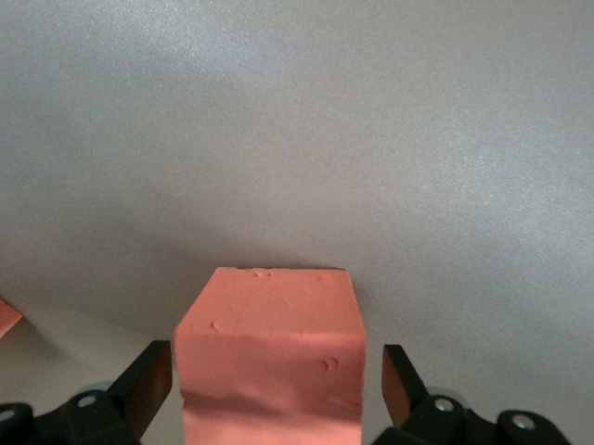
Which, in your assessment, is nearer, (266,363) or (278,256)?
(266,363)

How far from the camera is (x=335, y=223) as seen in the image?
16.5cm

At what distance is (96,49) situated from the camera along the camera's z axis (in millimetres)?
148

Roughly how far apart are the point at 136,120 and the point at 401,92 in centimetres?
11.4

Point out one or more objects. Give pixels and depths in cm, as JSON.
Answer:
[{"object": "orange block", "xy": [270, 343], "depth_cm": 11.4}]

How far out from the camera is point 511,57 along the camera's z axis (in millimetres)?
148

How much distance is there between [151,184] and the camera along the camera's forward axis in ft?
0.529

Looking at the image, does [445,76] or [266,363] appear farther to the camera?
[445,76]

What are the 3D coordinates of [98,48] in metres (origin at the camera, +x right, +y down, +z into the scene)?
(-0.083, -0.074, 0.148)

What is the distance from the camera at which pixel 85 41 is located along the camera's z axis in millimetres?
147

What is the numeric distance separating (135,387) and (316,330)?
0.206 ft

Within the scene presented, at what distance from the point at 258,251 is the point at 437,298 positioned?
0.294 feet

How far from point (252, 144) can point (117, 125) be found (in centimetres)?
5.9

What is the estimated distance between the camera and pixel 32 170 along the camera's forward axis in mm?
160

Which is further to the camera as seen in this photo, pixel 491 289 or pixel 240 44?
pixel 491 289

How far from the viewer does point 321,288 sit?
14.9 cm

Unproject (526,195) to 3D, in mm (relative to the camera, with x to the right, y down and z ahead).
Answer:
(103, -14, 162)

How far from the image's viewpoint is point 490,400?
0.616 feet
